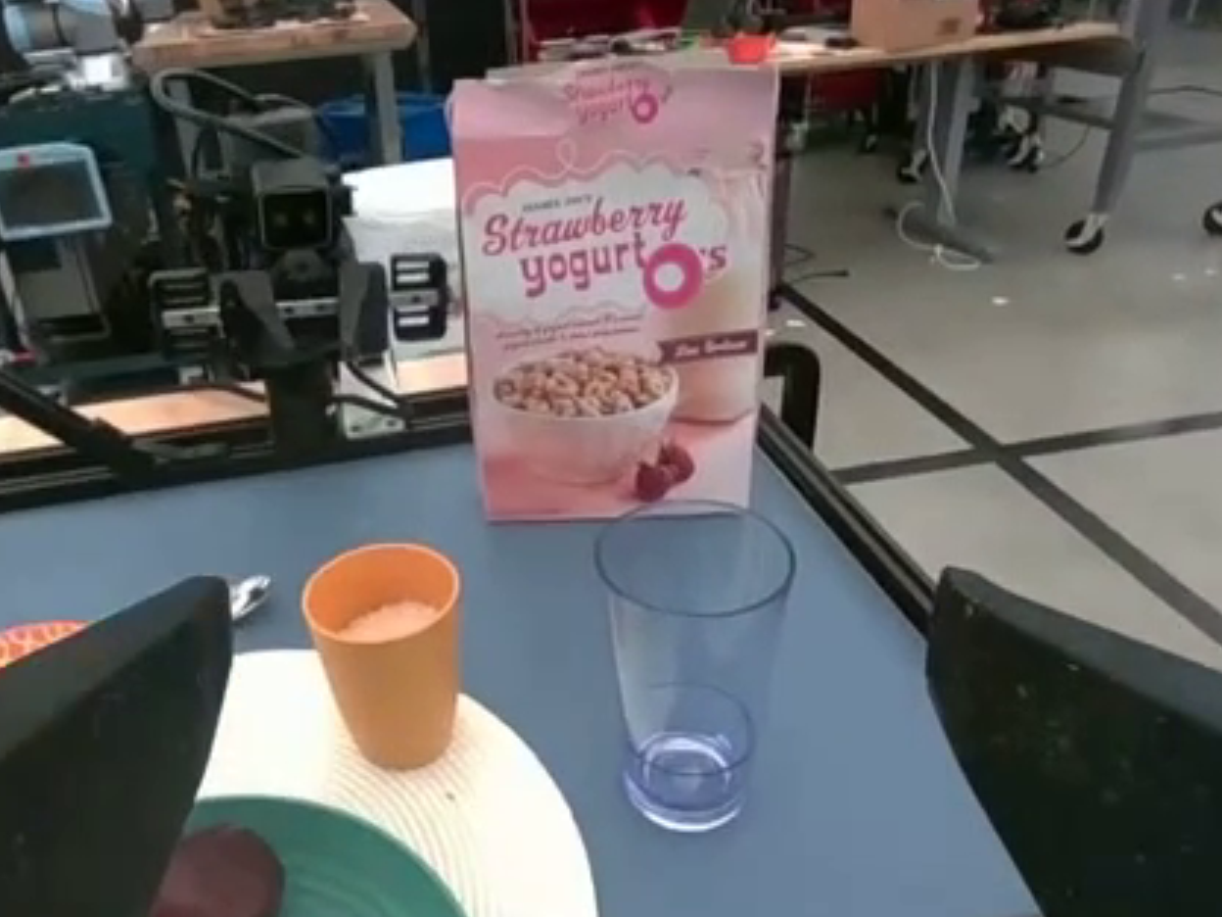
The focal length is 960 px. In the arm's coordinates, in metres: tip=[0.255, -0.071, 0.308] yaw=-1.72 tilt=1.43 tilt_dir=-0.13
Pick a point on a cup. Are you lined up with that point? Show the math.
Cup: at (380, 601)
Going straight down, the gripper lands: below the picture
Gap right in the picture ≈ -0.090 m
Gap up in the picture ≈ 0.326 m
Picture right, in the arm's axes = (cos(yaw), sin(yaw)) = (cos(-1.72), sin(-1.72)) = (-0.149, -0.989)
Picture up, in the arm's axes = (-sin(yaw), cos(yaw)) = (0.989, -0.149)
Move = gap right × picture right + gap up × picture up = -0.090 × (-0.149, -0.989) + 0.326 × (0.989, -0.149) = (0.336, 0.040) m
New position = tip + move = (0.255, -0.071) + (0.336, 0.040) = (0.591, -0.031) m
Distance to move = √(0.336² + 0.040²) = 0.338 m
Lined up (within 0.02 m)? 0.338 ≥ 0.02, so no
